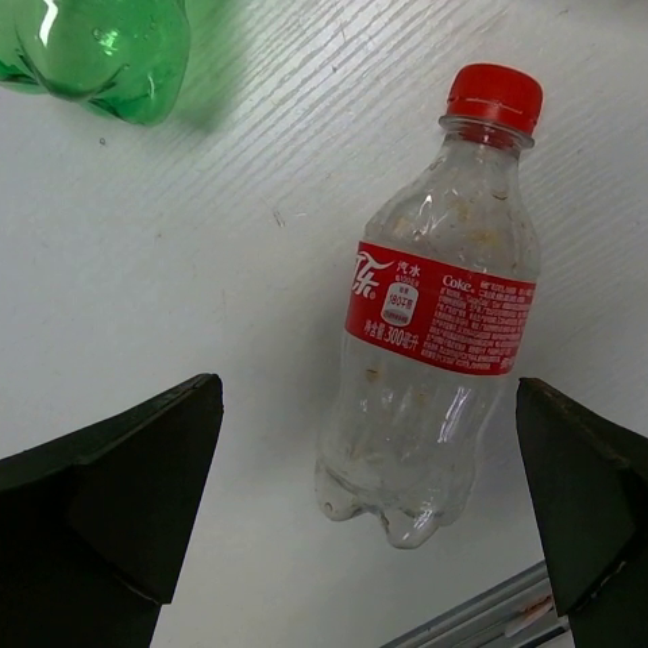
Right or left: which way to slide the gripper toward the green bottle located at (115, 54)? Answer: Left.
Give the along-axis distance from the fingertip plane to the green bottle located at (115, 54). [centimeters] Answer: 6.6 centimeters.
